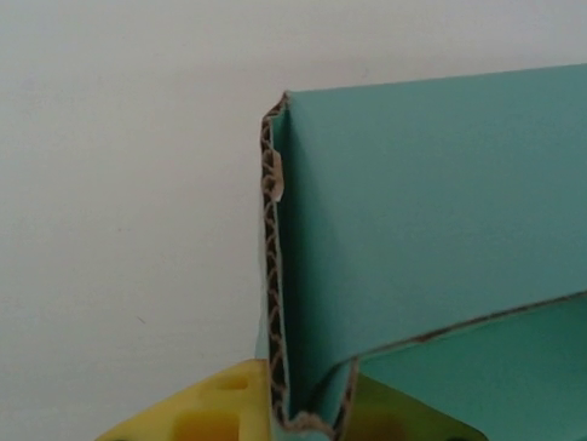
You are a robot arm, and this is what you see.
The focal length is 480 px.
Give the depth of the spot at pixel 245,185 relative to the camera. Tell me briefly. The spot at pixel 245,185 is at a depth of 23.1cm.
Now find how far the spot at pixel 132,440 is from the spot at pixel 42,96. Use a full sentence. A string stretched from the spot at pixel 42,96 to the spot at pixel 132,440 would measure 22.5cm.
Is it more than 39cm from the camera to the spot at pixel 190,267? no
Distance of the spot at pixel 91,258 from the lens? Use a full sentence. The range from the camera to the spot at pixel 91,258 is 21.0cm.
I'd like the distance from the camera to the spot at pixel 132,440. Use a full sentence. Measured from the camera, the spot at pixel 132,440 is 6.4cm away.
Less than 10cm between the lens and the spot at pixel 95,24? no
